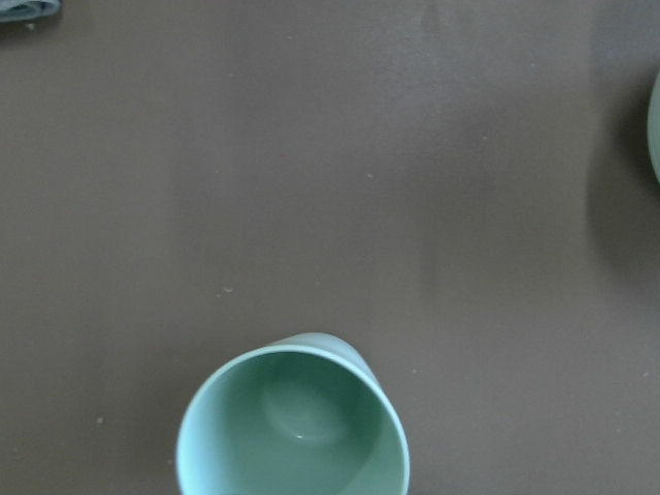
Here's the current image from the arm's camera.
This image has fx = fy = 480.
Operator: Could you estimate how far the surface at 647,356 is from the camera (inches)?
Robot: 9.1
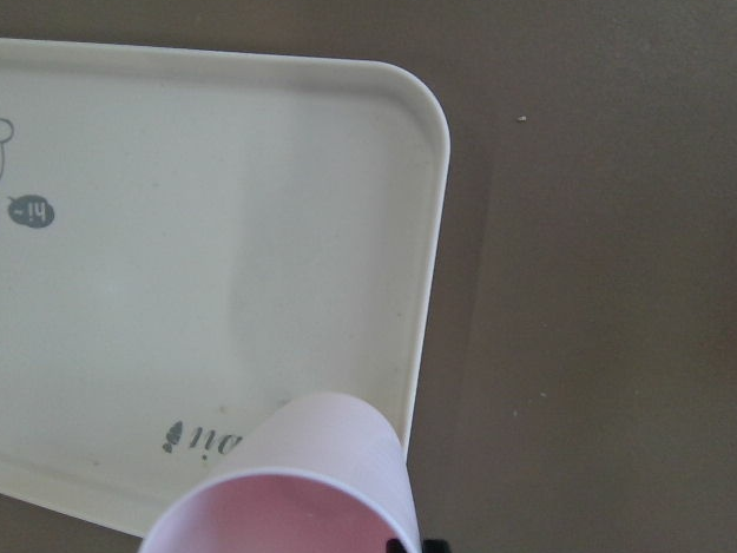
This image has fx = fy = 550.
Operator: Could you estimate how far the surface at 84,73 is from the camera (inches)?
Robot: 10.1
